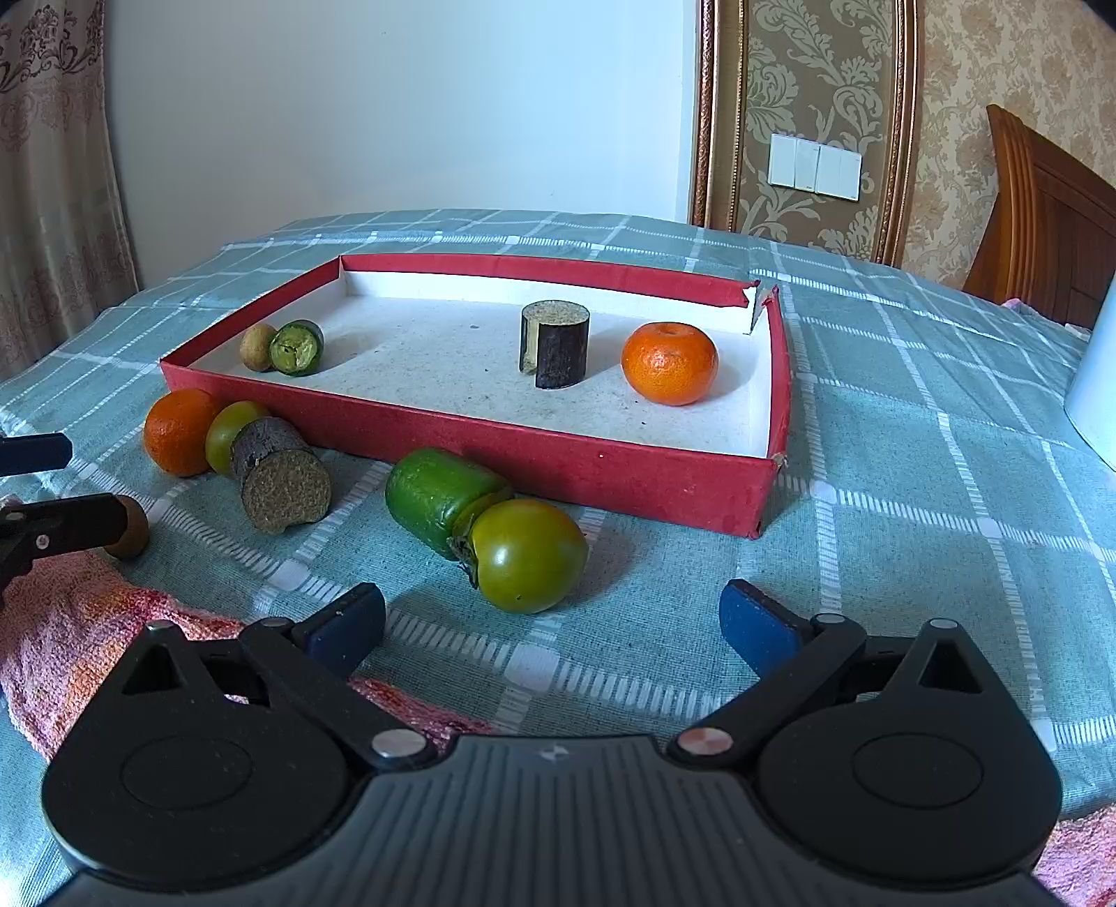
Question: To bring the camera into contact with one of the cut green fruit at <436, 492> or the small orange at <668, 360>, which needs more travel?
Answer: The small orange.

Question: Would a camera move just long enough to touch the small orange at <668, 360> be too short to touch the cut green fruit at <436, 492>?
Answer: No.

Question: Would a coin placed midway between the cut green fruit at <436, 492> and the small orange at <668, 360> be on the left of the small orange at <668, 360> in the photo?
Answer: Yes.

